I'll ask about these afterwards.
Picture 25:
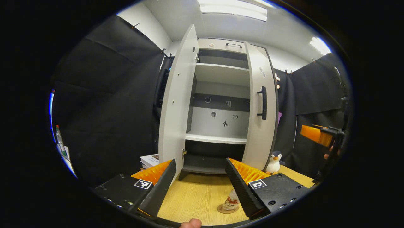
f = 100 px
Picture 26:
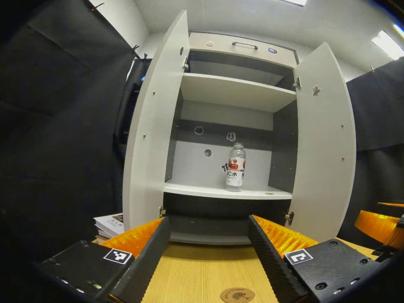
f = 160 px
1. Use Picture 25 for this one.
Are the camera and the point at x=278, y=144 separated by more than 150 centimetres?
No
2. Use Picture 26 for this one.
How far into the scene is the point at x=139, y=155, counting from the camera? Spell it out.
Twenty-five centimetres
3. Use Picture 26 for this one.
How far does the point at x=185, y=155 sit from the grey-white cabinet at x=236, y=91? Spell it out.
Thirty-nine centimetres
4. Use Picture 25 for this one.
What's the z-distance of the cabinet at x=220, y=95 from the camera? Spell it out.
Seventy-two centimetres
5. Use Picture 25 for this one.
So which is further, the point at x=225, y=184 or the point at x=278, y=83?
The point at x=278, y=83
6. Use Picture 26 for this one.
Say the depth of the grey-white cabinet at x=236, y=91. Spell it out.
Fifty-eight centimetres
